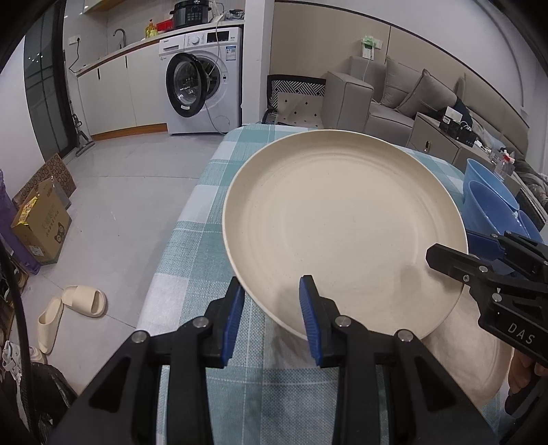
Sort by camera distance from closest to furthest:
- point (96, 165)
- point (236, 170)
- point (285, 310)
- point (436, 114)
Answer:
point (285, 310) < point (236, 170) < point (436, 114) < point (96, 165)

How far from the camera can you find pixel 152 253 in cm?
72.9

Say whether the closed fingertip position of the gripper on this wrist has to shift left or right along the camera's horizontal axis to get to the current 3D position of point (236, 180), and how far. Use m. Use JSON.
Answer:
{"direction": "left", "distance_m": 0.027}

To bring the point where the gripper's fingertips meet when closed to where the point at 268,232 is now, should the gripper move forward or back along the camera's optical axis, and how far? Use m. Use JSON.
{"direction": "forward", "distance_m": 0.025}

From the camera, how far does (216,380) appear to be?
123 mm

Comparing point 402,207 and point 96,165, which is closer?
point 402,207

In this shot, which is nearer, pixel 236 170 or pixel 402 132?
pixel 236 170

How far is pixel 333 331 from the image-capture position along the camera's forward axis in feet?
0.247

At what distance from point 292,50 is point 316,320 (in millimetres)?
2048

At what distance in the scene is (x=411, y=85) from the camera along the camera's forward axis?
1114 millimetres

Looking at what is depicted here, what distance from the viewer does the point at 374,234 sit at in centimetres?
15.5

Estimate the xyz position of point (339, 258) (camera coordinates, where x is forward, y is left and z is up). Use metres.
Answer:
(0.146, -0.049, -0.023)

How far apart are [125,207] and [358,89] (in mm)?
1429

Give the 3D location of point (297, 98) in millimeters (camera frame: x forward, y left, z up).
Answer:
(1687, -232, 1203)

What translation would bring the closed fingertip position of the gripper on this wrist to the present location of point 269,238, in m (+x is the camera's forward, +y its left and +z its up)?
(0.023, 0.002, 0.027)

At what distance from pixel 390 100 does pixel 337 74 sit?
1.672 feet

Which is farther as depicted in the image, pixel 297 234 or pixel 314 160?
pixel 314 160

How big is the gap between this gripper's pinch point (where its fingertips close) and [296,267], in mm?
22

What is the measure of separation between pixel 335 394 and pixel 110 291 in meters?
0.813

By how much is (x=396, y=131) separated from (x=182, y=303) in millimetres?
1435

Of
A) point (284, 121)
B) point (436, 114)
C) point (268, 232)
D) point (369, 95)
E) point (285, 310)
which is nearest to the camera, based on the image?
point (285, 310)

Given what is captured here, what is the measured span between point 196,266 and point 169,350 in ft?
0.448

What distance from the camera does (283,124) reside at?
162.2 cm

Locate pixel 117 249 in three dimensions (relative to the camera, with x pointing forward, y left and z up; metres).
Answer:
(0.720, 0.663, -0.095)

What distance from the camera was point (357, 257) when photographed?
0.479 feet

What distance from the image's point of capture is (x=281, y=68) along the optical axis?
4.948 feet

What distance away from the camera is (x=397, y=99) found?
124.5 cm
